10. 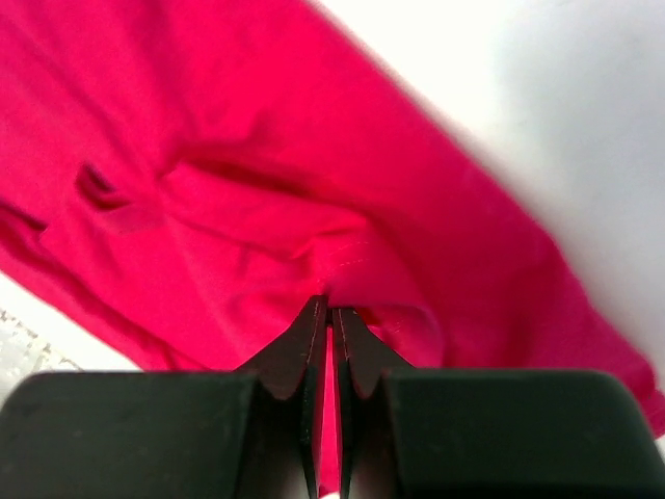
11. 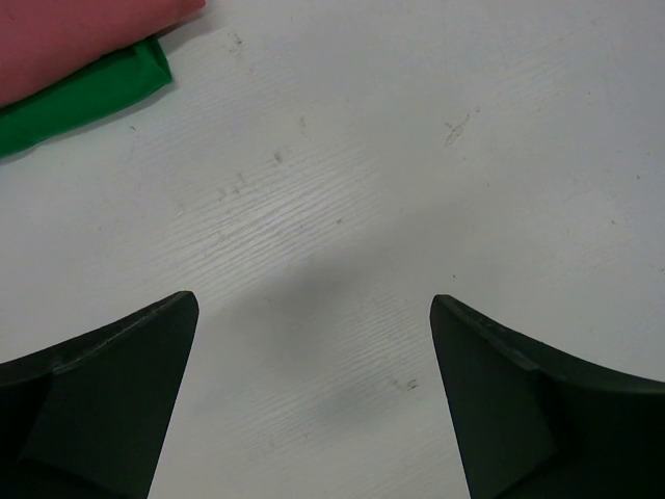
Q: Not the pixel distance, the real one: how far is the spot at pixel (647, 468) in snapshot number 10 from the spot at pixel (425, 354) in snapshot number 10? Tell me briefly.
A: approx 14.6 cm
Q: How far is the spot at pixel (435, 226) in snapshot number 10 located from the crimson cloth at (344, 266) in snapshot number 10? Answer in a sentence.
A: It's about 3.6 cm.
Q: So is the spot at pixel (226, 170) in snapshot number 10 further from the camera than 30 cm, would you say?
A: nope
